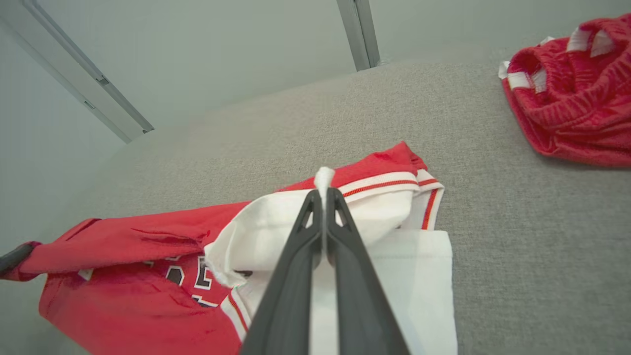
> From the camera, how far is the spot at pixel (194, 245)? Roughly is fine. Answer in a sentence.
In camera coordinates, the spot at pixel (194, 245) has a depth of 20 cm.
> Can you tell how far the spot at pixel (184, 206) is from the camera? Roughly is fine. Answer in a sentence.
The range from the camera to the spot at pixel (184, 206) is 28 cm.
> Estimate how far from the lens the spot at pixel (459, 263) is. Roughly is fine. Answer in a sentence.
The spot at pixel (459, 263) is at a depth of 14 cm.
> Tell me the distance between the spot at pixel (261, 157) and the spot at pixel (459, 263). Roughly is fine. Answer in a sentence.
From the spot at pixel (261, 157) to the spot at pixel (459, 263) it is 22 cm.
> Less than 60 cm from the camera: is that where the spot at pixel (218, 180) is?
yes
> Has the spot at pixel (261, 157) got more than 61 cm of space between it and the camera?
no
